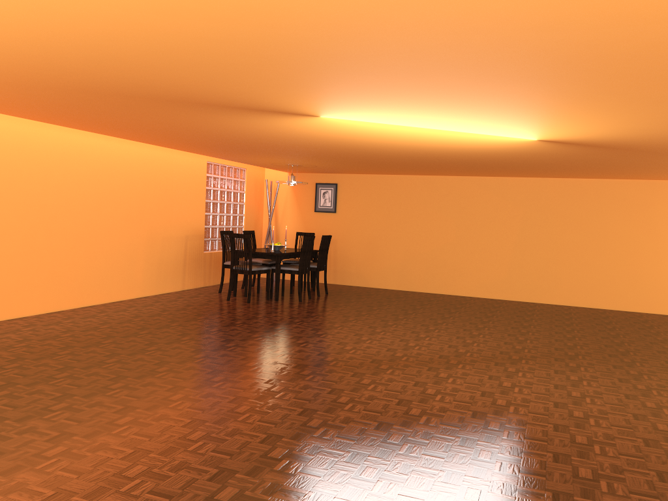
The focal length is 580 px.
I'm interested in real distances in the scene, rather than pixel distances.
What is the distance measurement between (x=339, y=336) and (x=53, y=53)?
10.7ft

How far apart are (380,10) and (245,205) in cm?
718

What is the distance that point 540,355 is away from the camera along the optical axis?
470 cm

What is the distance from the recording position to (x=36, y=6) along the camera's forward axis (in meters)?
1.98

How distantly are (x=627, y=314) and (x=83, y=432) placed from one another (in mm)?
6733

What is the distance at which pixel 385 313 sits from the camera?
645cm

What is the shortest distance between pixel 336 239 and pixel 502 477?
6.72m

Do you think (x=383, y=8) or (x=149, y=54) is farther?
(x=149, y=54)

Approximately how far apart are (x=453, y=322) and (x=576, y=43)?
427cm

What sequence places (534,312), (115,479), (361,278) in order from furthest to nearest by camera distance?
(361,278)
(534,312)
(115,479)

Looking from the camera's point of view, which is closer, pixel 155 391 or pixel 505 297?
pixel 155 391

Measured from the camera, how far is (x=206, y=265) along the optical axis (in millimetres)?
7986

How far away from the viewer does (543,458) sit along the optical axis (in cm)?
262

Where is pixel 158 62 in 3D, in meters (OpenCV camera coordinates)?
(-0.81, -0.86, 2.67)

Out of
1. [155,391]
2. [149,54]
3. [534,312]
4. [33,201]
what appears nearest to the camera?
[149,54]

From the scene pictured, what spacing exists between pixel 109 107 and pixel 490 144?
2989 mm

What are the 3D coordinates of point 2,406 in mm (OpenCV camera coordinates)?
(-1686, 796, 2946)

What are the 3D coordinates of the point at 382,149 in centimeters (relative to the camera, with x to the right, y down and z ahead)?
(46, -97, 553)

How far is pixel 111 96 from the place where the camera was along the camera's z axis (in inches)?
139

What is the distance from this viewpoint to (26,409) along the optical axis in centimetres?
292

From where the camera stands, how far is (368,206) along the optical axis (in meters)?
8.78

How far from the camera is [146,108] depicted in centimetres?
391
